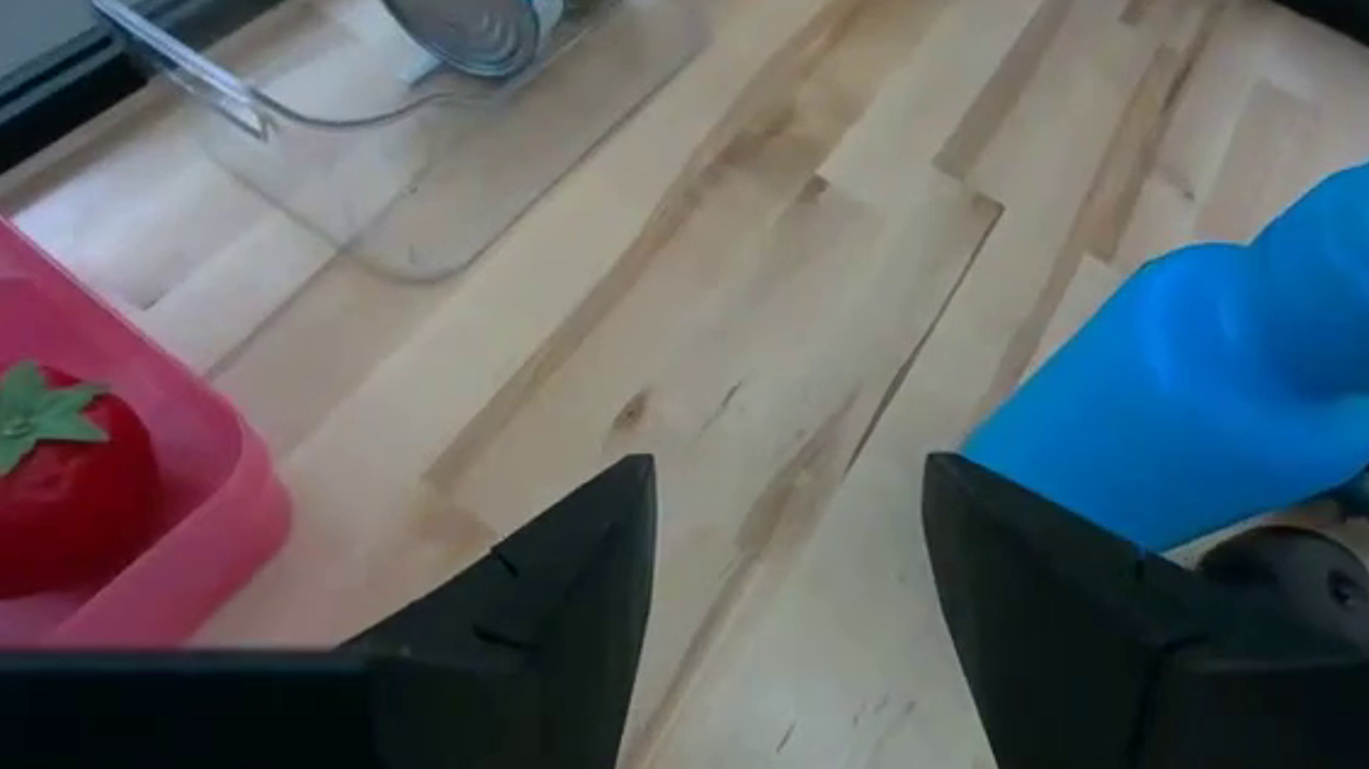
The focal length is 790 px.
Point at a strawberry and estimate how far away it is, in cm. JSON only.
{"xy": [30, 447], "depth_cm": 22.0}
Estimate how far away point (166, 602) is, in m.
0.23
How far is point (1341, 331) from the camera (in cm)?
16.2
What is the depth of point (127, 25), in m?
0.25
